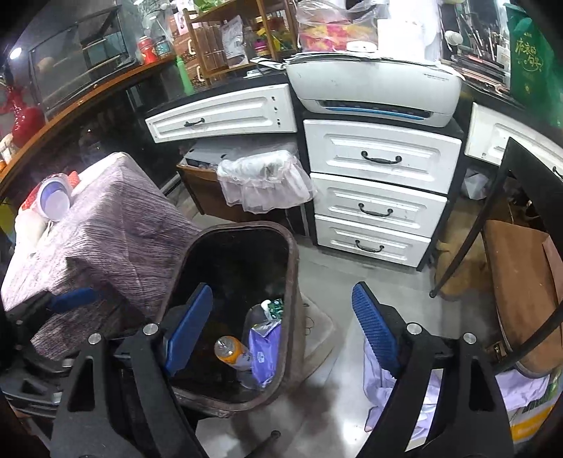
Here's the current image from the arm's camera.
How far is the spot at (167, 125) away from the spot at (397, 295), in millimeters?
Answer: I'd say 1179mm.
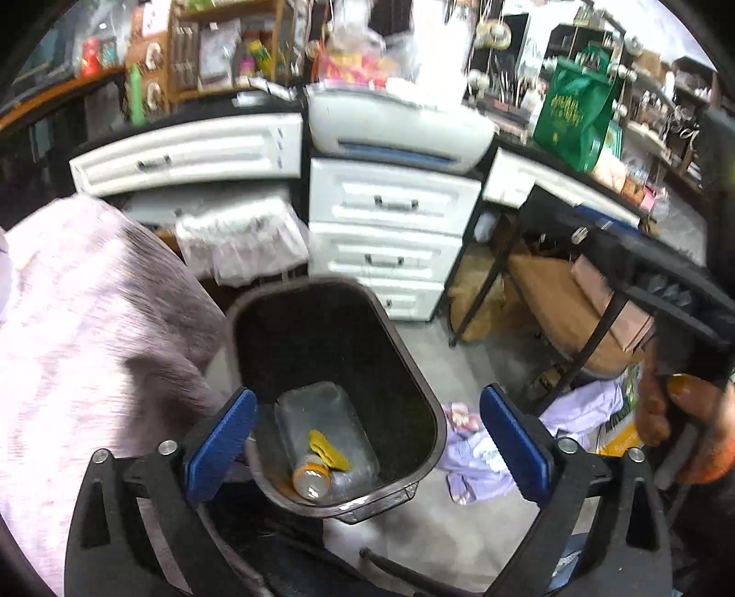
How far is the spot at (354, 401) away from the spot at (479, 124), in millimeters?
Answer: I'd say 643mm.
